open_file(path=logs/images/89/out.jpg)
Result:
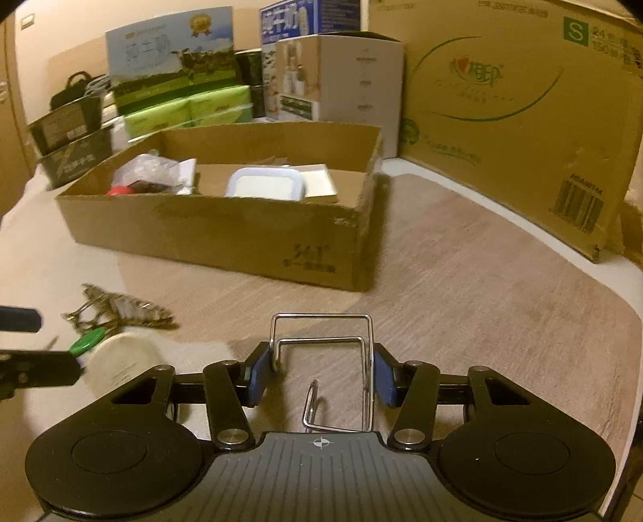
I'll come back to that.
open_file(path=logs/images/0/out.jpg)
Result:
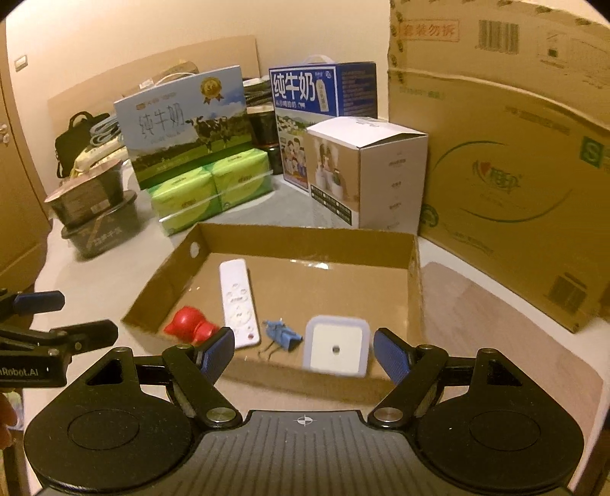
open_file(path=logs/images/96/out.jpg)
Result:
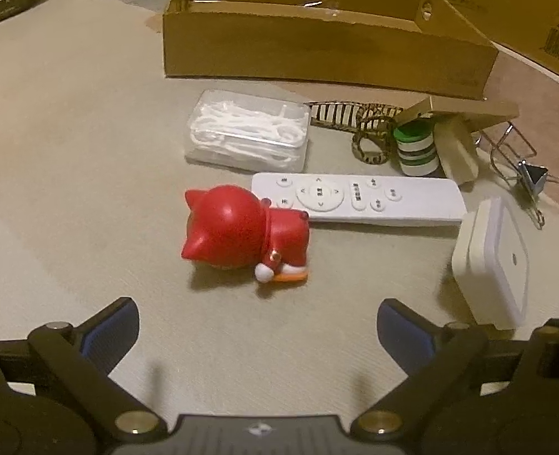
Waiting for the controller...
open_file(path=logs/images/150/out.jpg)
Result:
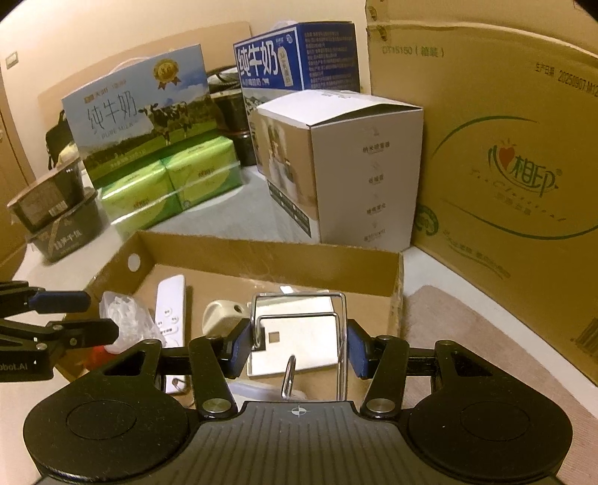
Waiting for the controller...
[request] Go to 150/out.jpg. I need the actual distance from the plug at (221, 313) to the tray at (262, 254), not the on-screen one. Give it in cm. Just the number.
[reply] 8.5
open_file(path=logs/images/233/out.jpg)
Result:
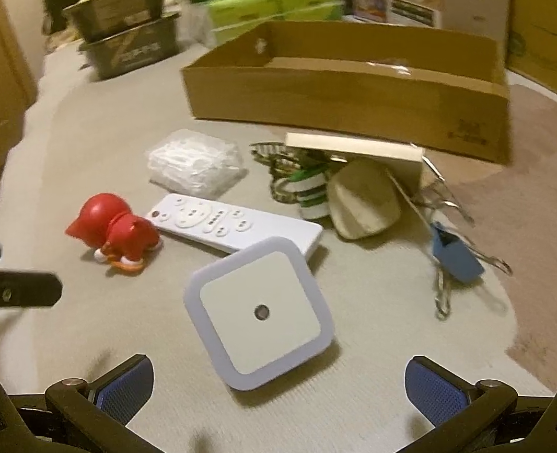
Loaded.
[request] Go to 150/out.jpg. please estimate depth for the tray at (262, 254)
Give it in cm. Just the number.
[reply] 29.1
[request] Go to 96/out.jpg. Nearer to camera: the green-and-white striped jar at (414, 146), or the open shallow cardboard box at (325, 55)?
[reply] green-and-white striped jar
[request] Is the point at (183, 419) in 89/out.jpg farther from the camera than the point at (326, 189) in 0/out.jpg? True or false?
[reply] False
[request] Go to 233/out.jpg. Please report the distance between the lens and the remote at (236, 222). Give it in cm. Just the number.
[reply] 27.0
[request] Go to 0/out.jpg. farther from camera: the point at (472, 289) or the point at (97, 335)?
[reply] point at (472, 289)
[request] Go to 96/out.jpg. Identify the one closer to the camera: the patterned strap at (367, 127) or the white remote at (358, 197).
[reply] white remote
